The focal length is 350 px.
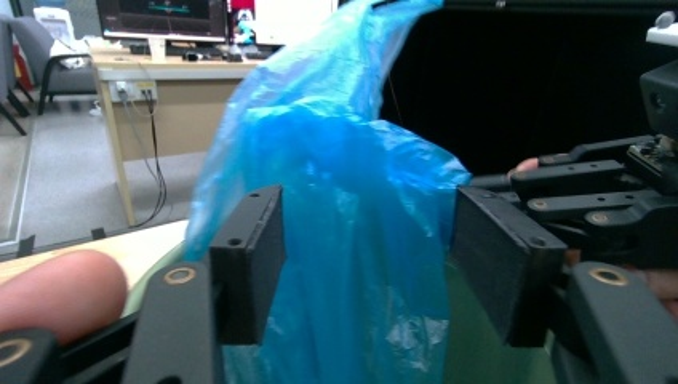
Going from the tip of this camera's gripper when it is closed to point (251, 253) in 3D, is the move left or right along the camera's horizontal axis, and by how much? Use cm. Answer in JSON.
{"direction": "left", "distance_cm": 2.8}

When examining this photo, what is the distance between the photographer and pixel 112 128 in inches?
56.06

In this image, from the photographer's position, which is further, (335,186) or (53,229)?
(53,229)

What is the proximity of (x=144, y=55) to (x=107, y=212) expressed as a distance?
76.7 centimetres

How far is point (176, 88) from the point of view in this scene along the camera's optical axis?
1471 millimetres

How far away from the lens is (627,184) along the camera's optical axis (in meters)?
0.16

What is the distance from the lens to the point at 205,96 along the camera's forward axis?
61.04 inches

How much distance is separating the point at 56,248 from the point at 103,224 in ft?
0.68

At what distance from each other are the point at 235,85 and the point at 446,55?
3.074ft

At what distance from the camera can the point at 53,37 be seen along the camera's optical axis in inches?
115.33

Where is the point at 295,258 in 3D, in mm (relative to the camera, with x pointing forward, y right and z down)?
(128, -16, 24)

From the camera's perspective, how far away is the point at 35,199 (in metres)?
1.71

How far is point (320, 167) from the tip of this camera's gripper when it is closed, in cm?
3.1

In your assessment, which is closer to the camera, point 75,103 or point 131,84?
point 131,84

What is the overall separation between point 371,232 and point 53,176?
7.857ft

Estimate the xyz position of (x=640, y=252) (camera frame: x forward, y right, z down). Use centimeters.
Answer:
(14.0, 12.3, 2.4)

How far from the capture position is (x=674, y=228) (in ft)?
0.45

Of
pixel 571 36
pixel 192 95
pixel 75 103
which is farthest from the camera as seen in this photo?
pixel 75 103

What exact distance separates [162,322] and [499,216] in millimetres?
74

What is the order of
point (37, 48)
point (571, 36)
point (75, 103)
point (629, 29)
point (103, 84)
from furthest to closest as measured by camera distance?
1. point (75, 103)
2. point (37, 48)
3. point (103, 84)
4. point (571, 36)
5. point (629, 29)

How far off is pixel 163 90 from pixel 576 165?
5.213 ft

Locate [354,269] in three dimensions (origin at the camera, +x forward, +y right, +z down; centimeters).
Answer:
(14.0, 0.6, 3.1)

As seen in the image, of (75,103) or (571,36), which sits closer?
(571,36)

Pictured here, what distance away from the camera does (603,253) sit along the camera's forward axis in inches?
5.67

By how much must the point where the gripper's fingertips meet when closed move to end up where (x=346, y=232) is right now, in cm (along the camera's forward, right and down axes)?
(2.5, -0.7, 0.9)

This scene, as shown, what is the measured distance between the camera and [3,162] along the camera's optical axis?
2005mm

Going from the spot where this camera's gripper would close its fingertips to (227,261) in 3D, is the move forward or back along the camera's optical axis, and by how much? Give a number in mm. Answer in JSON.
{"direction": "back", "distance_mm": 42}
